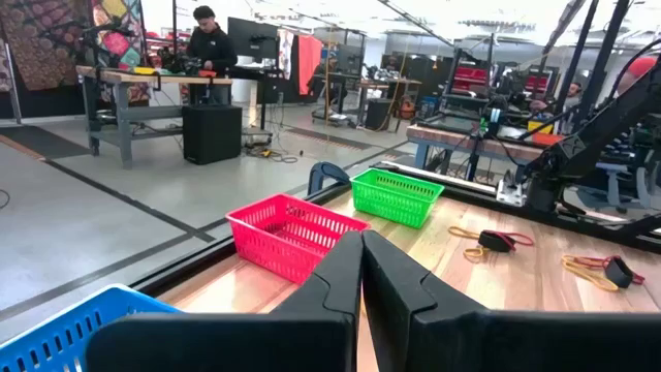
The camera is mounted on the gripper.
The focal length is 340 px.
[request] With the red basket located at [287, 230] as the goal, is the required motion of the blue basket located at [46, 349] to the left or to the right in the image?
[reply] right
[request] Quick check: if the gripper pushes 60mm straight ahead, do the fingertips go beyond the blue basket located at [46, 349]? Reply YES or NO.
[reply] NO
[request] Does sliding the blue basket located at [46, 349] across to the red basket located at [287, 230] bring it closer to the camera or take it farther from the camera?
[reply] farther
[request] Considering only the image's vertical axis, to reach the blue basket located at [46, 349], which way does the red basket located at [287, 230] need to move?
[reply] down
